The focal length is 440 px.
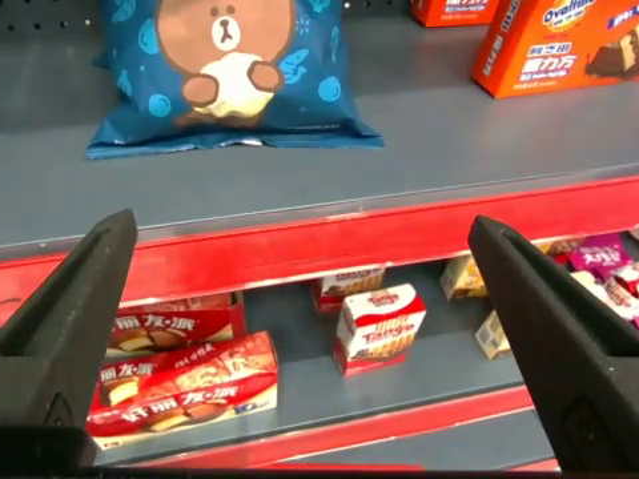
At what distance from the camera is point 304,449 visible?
58.3 centimetres

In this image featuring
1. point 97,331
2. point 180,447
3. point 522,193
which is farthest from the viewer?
point 180,447

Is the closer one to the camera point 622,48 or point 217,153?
point 217,153

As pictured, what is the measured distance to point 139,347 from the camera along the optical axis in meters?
0.589

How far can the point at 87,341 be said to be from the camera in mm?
86

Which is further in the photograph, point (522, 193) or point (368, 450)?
point (368, 450)

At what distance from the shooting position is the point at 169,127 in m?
0.279

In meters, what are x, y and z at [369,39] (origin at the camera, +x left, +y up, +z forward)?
(-0.051, 0.206, 0.457)

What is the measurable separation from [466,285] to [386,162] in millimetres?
452

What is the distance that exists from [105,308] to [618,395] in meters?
0.099

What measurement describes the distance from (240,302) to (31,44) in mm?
369

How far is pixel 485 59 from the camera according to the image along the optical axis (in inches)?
15.17

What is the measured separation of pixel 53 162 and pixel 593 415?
12.48 inches

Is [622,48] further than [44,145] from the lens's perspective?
Yes

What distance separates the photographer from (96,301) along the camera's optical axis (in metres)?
0.091

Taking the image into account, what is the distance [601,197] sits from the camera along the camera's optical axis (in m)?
0.333

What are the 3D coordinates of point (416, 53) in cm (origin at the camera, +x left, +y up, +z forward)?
(-9.4, 18.3, 44.2)

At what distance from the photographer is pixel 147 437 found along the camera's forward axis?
1.747 ft

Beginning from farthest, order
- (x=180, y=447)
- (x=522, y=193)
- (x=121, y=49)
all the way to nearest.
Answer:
(x=180, y=447) → (x=522, y=193) → (x=121, y=49)

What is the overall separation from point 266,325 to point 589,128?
1.504ft

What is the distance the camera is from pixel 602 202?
13.19 inches

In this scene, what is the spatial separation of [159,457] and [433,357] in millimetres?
398

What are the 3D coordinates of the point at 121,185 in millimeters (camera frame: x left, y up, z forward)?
(128, 35, 274)
